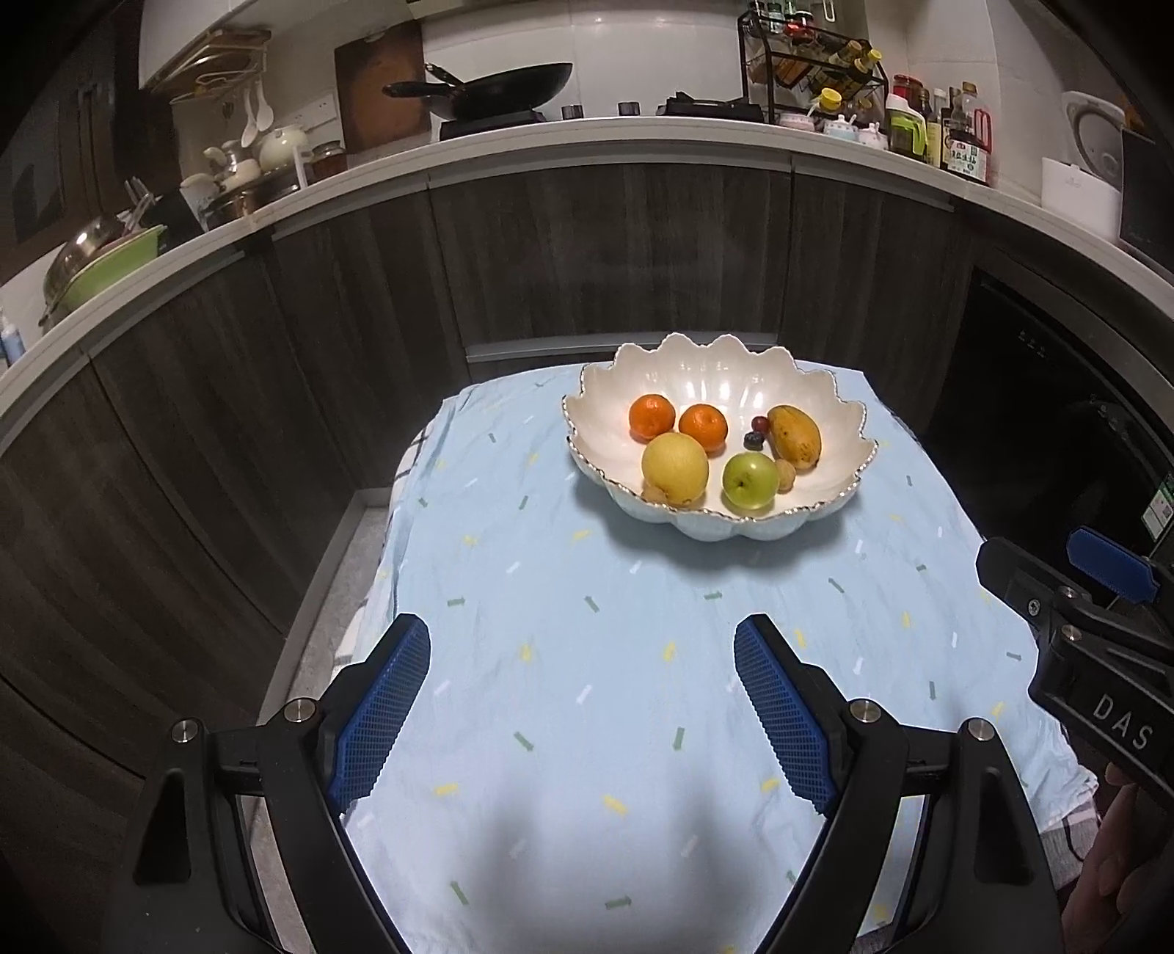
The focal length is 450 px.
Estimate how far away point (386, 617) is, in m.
0.309
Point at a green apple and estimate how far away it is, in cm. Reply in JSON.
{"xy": [752, 475], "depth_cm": 33.6}
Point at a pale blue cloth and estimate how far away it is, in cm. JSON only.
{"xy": [637, 816], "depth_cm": 20.5}
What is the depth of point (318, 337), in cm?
75.1
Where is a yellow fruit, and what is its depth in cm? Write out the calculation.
Location: (674, 465)
Opposite edges: (641, 469), (708, 469)
Size in pixels = 708 - 641 = 67 px
True size ≈ 5.3 cm
Depth = focal length · true size / size in pixels = 450 · 5.3 / 67 = 35.6 cm
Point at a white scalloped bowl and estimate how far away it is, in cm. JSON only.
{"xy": [723, 376], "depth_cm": 46.4}
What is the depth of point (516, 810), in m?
0.211
